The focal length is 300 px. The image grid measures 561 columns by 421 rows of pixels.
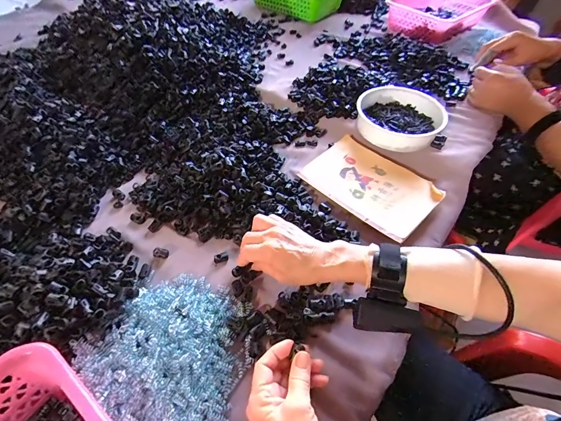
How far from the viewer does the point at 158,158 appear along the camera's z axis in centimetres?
55.0

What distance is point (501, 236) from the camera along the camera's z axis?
713 millimetres

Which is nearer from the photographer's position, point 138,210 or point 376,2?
point 138,210

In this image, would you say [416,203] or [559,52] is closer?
[416,203]

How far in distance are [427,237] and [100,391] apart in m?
0.464

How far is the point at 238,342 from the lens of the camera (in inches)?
14.18

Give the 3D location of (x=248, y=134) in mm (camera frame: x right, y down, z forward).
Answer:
(-62, -146, 583)

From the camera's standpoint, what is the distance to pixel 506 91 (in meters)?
0.608

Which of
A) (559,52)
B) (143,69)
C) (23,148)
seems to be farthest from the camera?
(559,52)

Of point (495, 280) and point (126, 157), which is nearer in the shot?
point (495, 280)

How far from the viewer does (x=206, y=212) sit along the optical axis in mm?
462

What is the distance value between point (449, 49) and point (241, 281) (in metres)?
0.886

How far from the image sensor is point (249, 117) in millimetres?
602

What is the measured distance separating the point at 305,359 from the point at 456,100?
66.0cm

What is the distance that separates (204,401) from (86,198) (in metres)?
0.358

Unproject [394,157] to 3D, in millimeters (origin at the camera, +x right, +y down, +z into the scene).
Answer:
(212, -98, 564)

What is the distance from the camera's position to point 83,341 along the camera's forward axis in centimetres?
33.6

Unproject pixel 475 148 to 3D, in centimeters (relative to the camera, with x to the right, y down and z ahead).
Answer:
(37.0, -11.8, 57.4)

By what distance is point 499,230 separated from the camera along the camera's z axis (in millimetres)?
712

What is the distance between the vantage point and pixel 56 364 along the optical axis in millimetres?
279

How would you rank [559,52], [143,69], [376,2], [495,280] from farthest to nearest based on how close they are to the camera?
[376,2]
[559,52]
[143,69]
[495,280]

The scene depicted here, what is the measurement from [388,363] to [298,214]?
22.9cm

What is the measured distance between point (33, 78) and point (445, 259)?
0.809 metres
